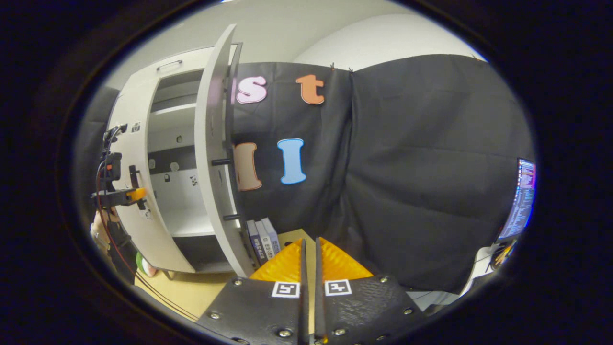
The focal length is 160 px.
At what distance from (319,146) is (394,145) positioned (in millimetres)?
420

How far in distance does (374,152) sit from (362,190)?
0.262 metres

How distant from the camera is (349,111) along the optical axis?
851 mm

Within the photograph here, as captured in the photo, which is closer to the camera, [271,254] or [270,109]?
[271,254]

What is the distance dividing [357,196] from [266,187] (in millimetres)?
548

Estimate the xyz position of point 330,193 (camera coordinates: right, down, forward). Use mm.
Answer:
(153, 128, 975)

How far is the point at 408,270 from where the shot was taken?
0.565m

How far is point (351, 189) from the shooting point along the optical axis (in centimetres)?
92.9

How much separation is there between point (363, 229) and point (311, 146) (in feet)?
2.278

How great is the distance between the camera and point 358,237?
3.243 feet

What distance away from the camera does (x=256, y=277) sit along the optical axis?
0.243 ft

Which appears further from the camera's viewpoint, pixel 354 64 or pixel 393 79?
pixel 354 64

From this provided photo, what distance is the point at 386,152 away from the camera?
685 millimetres

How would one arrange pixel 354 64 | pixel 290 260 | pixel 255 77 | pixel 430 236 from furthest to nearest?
pixel 354 64 > pixel 255 77 > pixel 430 236 > pixel 290 260

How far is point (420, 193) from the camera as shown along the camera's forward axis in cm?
53.3

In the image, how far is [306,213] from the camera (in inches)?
38.20

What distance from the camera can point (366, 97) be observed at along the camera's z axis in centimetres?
74.9

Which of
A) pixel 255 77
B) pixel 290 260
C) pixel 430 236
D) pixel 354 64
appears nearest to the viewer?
pixel 290 260

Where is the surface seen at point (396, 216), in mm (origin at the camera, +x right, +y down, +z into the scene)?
(459, 234, 658)

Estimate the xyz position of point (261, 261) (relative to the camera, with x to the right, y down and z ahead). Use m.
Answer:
(-0.180, 0.387, 0.507)

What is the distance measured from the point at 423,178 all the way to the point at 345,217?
0.646 metres

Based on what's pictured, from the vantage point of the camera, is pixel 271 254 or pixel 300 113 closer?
pixel 271 254

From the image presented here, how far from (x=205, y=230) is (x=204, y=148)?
44.9 centimetres
